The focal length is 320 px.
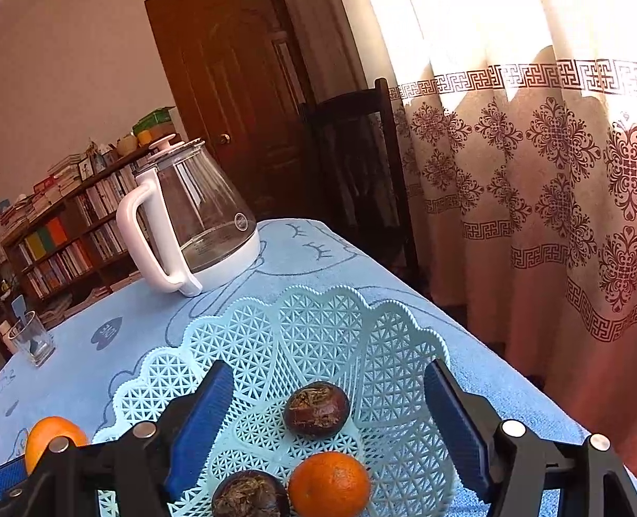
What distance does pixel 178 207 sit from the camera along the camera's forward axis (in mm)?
380

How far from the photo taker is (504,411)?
0.147m

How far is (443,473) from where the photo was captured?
9.7 centimetres

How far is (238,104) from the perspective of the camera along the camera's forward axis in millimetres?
1761

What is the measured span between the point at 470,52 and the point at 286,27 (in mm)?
1517

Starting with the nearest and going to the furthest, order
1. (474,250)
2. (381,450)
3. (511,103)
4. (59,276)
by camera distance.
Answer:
(381,450) < (511,103) < (474,250) < (59,276)

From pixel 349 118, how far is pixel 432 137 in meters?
0.326

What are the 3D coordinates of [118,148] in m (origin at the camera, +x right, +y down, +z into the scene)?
(-1.167, -0.663, 1.550)

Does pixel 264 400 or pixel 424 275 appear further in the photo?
pixel 424 275

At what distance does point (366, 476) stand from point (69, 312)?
8.300ft

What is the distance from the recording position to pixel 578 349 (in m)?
0.450

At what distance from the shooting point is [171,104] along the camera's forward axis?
1.662 m

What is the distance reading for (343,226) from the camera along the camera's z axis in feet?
4.932

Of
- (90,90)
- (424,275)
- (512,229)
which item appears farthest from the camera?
(90,90)

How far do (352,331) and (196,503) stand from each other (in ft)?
0.507

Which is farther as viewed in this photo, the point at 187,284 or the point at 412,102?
the point at 412,102

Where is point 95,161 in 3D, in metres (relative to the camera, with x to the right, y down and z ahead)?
(-1.361, -0.616, 1.562)

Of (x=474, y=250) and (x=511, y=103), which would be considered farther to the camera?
(x=474, y=250)

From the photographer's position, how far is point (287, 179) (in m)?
1.981

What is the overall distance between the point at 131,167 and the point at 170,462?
199.6 cm

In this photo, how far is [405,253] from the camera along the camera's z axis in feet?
4.014

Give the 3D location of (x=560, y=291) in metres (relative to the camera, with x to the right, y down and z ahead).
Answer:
(0.569, 0.066, 0.601)

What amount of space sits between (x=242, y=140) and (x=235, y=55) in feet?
1.838
